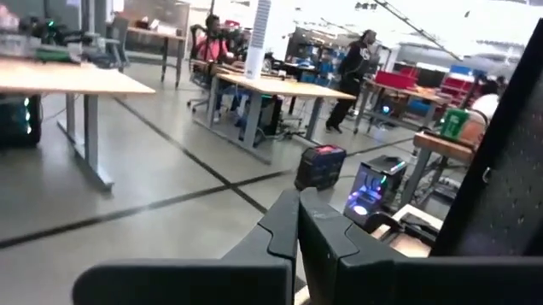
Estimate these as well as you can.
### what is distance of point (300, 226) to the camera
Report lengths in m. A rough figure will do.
Somewhere near 0.1 meters.

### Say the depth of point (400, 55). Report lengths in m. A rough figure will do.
It's 4.9 meters away.

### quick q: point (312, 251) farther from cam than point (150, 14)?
no

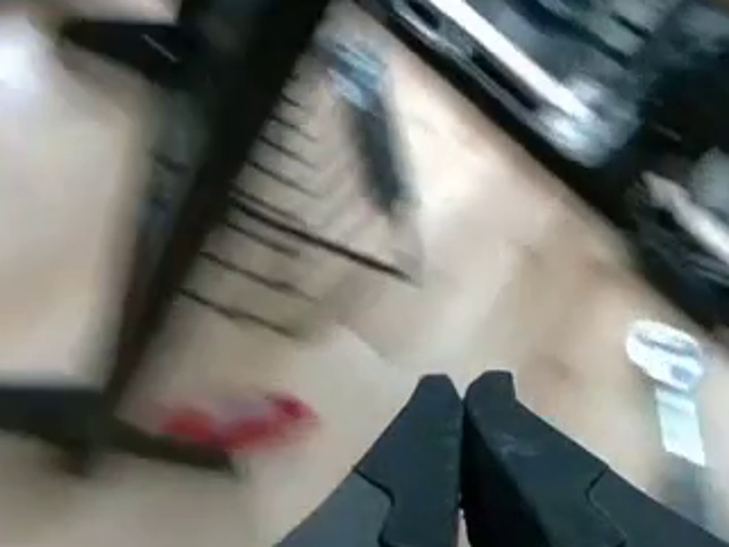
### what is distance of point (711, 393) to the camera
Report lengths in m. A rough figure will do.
Somewhere near 0.6 meters.

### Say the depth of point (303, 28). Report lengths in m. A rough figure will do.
It's 0.2 meters away.

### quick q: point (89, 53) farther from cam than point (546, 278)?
no

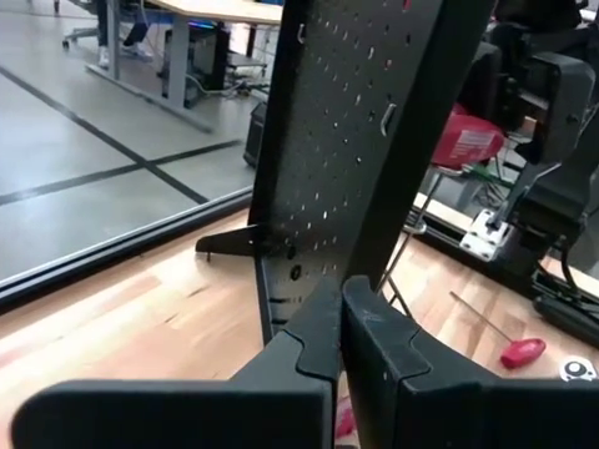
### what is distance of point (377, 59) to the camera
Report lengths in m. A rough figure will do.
Somewhere near 0.2 meters.

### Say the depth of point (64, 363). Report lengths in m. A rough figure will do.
It's 0.3 meters away.

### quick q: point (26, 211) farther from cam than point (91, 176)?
no

